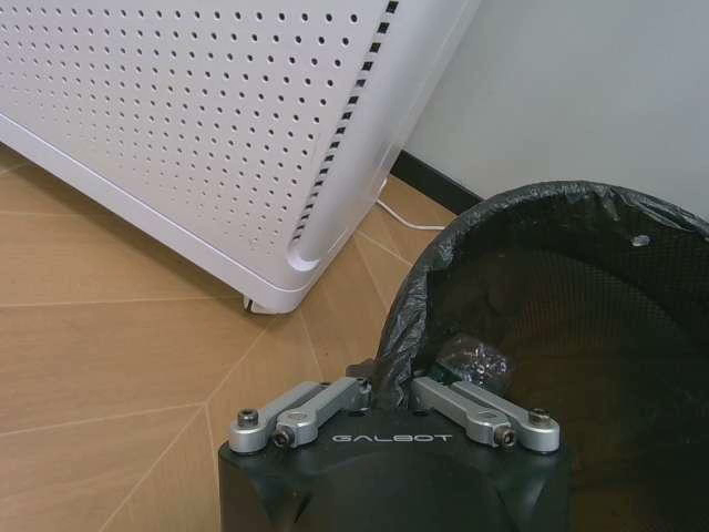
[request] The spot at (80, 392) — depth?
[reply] 43.5 centimeters
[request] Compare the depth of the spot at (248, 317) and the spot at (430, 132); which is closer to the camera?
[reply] The spot at (248, 317)
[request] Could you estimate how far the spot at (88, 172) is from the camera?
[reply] 48.8 centimeters
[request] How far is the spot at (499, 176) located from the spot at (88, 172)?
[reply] 70.0 centimeters
